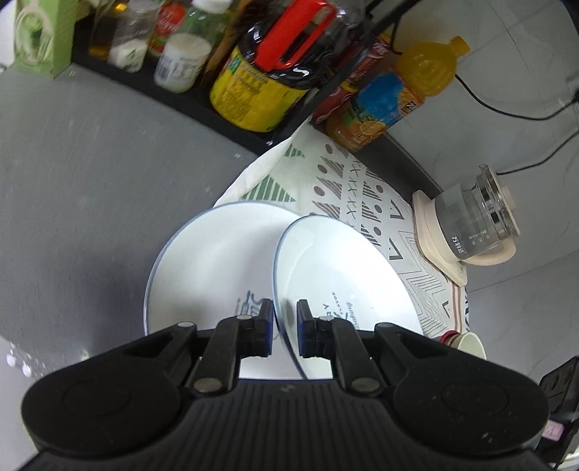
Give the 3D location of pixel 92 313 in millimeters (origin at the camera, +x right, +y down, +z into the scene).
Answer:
(-150, 55, 163)

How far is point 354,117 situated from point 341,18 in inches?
7.55

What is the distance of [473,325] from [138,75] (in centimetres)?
132.1

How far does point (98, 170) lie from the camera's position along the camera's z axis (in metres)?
0.199

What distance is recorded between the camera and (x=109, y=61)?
0.692ft

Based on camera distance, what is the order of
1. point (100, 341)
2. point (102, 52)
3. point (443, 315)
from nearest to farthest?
point (100, 341), point (102, 52), point (443, 315)

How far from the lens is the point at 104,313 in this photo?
0.169 meters

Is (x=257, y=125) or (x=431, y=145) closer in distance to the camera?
(x=257, y=125)

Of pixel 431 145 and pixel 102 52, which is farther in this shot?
pixel 431 145

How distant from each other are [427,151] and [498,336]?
0.867m

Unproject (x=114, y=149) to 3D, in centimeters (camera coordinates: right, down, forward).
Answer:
(-16.9, -9.1, 21.4)

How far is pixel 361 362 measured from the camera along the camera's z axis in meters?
0.071

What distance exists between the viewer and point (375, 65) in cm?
33.0

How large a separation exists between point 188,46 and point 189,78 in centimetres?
4.2

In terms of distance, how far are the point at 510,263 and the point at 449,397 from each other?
1075mm

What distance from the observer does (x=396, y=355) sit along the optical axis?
0.074m

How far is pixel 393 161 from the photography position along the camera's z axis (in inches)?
19.18

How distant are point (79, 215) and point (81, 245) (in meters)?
0.028

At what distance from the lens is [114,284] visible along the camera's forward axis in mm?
181

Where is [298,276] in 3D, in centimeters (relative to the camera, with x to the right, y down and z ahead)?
(0.8, 2.4, 19.0)

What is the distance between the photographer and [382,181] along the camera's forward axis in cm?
45.5

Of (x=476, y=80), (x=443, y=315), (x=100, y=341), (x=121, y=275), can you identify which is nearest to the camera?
(x=100, y=341)

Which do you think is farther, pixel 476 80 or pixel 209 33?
pixel 476 80
